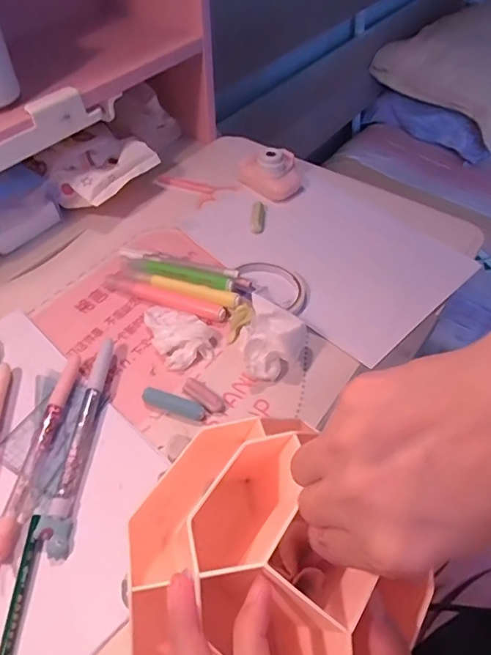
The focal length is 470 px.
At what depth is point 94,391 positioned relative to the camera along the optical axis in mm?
404

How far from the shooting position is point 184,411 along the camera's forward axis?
0.403 metres

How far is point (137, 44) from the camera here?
2.101ft

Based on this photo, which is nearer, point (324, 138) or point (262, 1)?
point (262, 1)

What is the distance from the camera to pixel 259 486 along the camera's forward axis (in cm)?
33.6

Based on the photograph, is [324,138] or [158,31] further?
[324,138]

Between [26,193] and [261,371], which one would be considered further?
[26,193]

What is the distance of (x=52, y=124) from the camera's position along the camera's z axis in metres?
0.470

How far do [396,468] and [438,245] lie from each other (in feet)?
1.554

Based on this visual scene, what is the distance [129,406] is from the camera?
411 millimetres

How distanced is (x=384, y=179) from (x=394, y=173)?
0.106 ft

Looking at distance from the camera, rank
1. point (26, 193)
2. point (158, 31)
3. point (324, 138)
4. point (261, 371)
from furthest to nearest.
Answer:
point (324, 138) > point (158, 31) > point (26, 193) > point (261, 371)

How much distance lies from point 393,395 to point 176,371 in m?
0.293

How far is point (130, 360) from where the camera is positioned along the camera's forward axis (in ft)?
1.456

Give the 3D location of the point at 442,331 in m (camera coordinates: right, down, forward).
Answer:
(0.379, 0.008, 0.902)

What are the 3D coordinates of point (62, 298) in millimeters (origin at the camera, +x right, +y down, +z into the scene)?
(-191, -30, 490)

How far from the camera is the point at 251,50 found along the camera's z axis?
1.348 metres

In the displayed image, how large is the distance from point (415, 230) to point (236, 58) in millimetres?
1065

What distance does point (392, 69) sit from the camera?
128.4 cm

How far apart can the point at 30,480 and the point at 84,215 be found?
0.330 m

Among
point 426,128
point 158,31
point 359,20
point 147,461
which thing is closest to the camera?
point 147,461

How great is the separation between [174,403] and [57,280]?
0.692 ft

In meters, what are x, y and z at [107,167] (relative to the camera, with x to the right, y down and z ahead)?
(-0.168, -0.195, 0.571)
